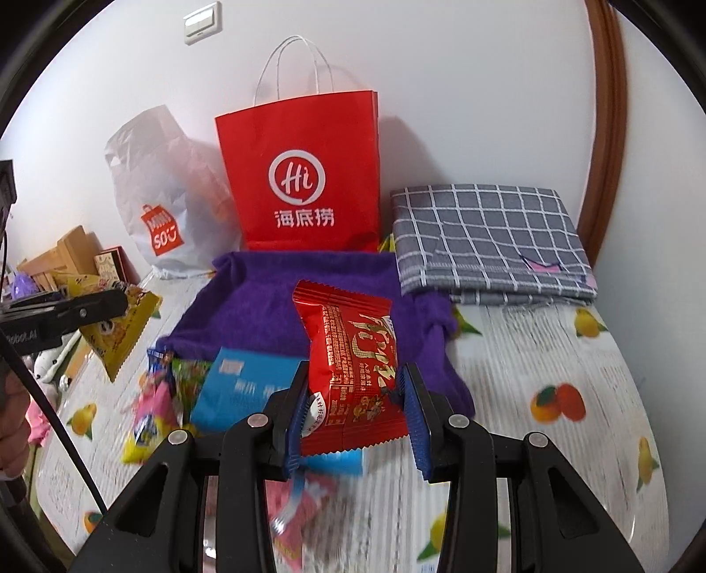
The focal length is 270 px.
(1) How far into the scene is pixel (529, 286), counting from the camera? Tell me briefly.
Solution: Looks like 318 mm.
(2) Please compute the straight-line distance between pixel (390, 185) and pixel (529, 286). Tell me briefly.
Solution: Roughly 301 mm.
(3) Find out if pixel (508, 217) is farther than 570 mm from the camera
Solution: no
